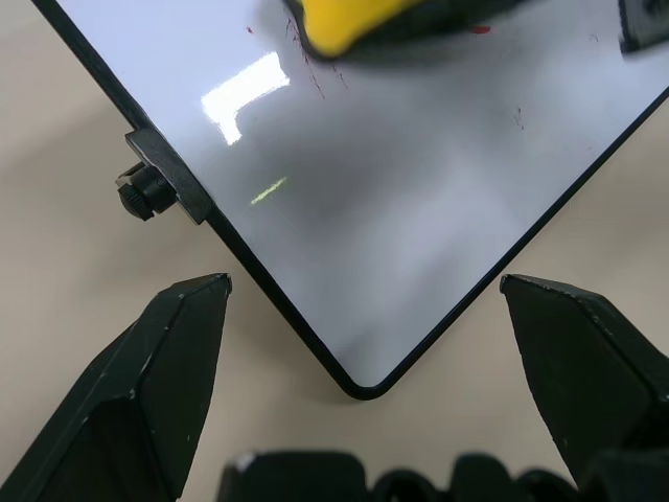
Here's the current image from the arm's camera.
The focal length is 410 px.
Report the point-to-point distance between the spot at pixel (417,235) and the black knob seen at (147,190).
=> Around 9.6 centimetres
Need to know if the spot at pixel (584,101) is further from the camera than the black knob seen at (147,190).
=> Yep
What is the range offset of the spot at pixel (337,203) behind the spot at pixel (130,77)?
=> Around 2.7 centimetres
